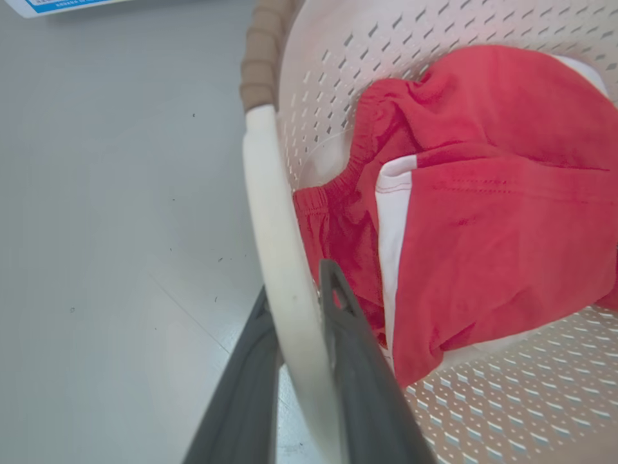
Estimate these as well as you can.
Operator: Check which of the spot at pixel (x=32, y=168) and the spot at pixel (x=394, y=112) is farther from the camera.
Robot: The spot at pixel (x=32, y=168) is further.
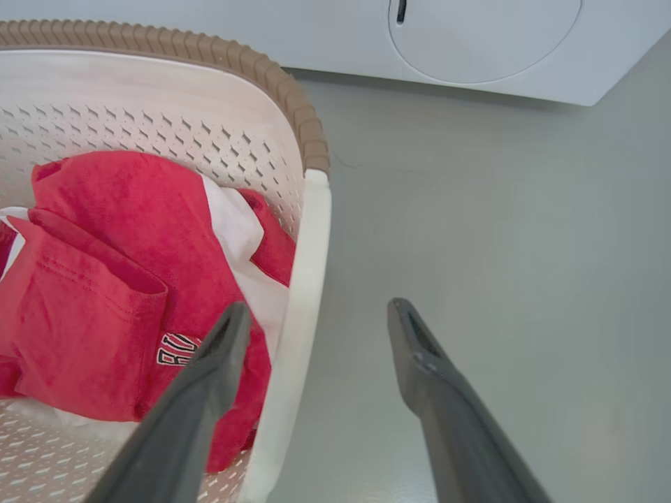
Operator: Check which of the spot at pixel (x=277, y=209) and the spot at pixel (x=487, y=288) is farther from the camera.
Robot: The spot at pixel (x=487, y=288) is further.
